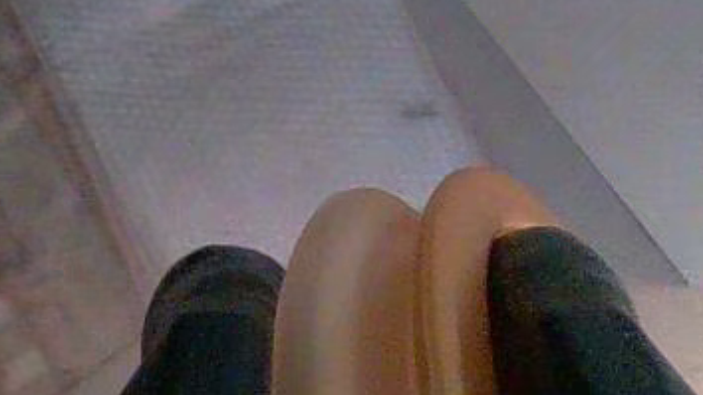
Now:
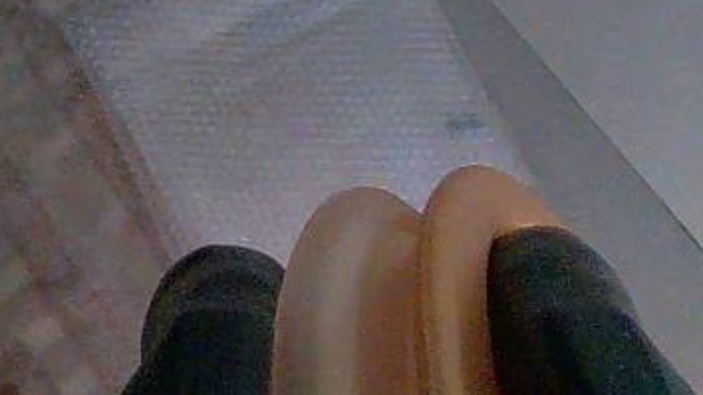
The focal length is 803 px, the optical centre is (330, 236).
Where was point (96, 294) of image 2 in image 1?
[45, 277]
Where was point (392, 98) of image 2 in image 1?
[348, 85]
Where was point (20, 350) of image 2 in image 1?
out of view
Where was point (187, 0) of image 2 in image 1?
out of view
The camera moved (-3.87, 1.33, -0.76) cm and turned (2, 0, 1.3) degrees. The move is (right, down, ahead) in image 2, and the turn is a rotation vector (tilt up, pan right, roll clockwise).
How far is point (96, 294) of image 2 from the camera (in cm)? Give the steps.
In image 1: (45, 277)
Lens distortion: small
Corrected for the turn = (45, 277) rotated by (-2, 0, -1.3) degrees = (46, 312)
Disparity in x = 46 − 96 = -50 px
Pixels from centre = 46 − 330 = -284 px
Depth = (focal length × move right − pixels from centre × move ahead) / disparity = (803 × (-3.87) − (-284) × (-0.76)) / (-50) = (-3107.61 − 215.84) / (-50) = -3323.45 / (-50) = 66.5 cm
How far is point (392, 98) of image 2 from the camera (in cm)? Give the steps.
In image 1: (348, 85)
Lens distortion: small
Corrected for the turn = (348, 85) rotated by (-2, 0, -1.3) degrees = (345, 113)
Disparity in x = 345 − 392 = -47 px
Pixels from centre = 345 − 330 = 15 px
Depth = (focal length × move right − pixels from centre × move ahead) / disparity = (803 × (-3.87) − 15 × (-0.76)) / (-47) = (-3107.61 − (-11.4)) / (-47) = -3096.21 / (-47) = 65.9 cm
